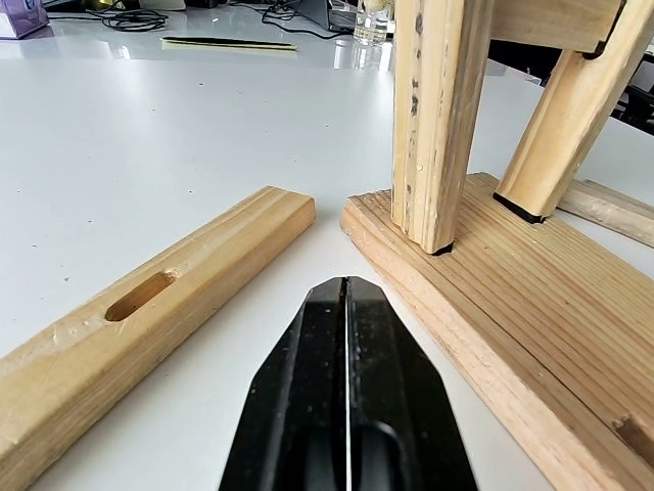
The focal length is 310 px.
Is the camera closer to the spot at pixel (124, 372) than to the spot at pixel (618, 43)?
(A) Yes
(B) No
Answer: (A)
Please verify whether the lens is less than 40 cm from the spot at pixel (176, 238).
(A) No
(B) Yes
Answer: (B)
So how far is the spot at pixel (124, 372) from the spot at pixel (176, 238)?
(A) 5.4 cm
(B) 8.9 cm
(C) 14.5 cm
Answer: (B)
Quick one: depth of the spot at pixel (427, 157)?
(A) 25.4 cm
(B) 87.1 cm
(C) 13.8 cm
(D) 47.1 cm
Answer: (C)
